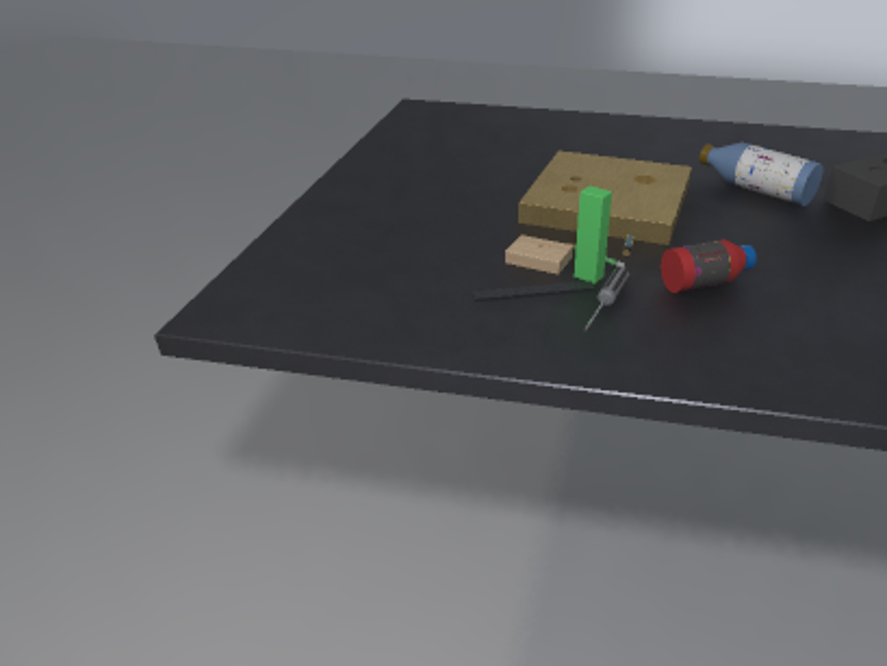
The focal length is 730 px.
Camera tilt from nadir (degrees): 57
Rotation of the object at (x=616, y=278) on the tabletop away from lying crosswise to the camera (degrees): 62
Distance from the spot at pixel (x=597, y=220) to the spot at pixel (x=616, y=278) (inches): 3
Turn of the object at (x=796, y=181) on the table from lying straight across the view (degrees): 47
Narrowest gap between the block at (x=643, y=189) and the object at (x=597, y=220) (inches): 4
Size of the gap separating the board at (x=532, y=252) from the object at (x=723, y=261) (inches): 5
